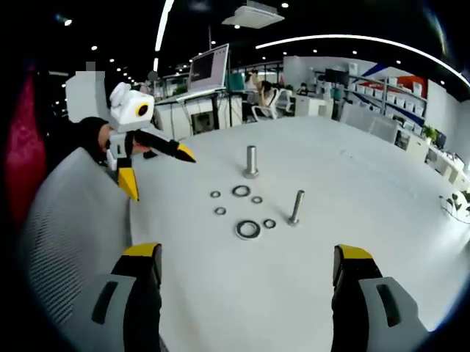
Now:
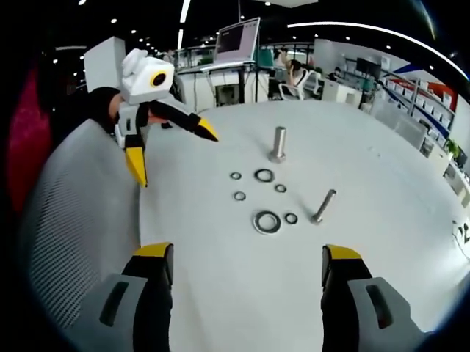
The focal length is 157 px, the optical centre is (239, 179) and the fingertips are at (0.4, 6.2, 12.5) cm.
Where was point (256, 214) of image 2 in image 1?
[237, 224]
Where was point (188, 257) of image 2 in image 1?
[179, 266]
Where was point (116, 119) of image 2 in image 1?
[106, 146]
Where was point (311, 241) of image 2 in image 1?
[291, 241]
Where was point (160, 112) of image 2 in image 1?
[143, 141]
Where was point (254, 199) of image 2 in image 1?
[234, 212]
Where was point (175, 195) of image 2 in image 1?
[162, 215]
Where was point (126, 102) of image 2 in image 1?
[115, 130]
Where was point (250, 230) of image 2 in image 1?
[233, 238]
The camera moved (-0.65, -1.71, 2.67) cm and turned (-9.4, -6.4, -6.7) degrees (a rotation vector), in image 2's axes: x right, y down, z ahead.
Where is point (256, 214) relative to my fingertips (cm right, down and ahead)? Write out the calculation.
In image 1: (237, 224)
Lens distortion: small
With the camera's turn undone = (237, 224) rotated by (9.4, 6.4, 6.7) degrees = (251, 198)
Parallax in y = 198 - 214 = -16 px
Pixels from centre = 198 - 179 = 19 px
Depth = (focal length * move down - pixels from centre * move ahead) / parallax = (157 * (-1.71) - 19 * 2.67) / (-16) = (-268.47 - 50.73) / (-16) = -319.2 / (-16) = 19.9 cm
Right of the camera: about 2.2 cm
Down from the camera: about 4.6 cm
Offset = (right, down, depth) - fingertips = (2.2, 4.6, 19.9) - (0.4, 6.2, 12.5) = (1.8, -1.6, 7.4) cm
Would the fingertips close on that exact spot? no
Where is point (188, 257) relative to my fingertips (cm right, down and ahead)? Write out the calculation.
In image 1: (179, 266)
Lens distortion: too large to triangulate
Depth by eye: about 15.8 cm
Right of the camera: about -6.0 cm
Down from the camera: about 9.1 cm
Offset = (right, down, depth) - fingertips = (-6.0, 9.1, 15.8) - (0.4, 6.2, 12.5) = (-6.4, 2.9, 3.3) cm
Would the fingertips close on that exact spot? no
